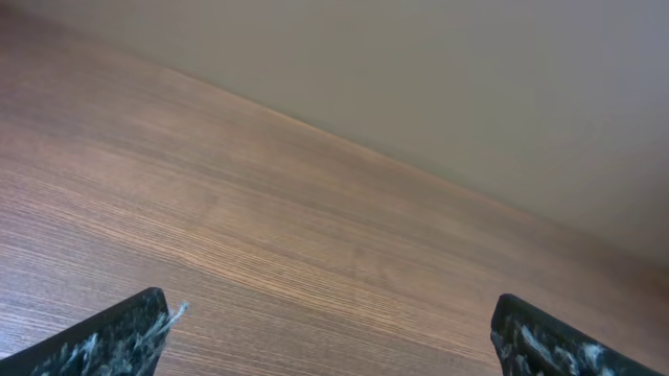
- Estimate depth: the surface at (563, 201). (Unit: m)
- It's roughly 0.674m from the lens.
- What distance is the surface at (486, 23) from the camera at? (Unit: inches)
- About 20.3in.
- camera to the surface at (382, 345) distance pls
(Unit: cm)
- Looks like 30.0cm.
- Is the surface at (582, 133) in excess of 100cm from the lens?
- No
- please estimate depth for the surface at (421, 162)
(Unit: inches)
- Its depth is about 25.7in.
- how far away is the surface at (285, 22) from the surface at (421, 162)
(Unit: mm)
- 345mm
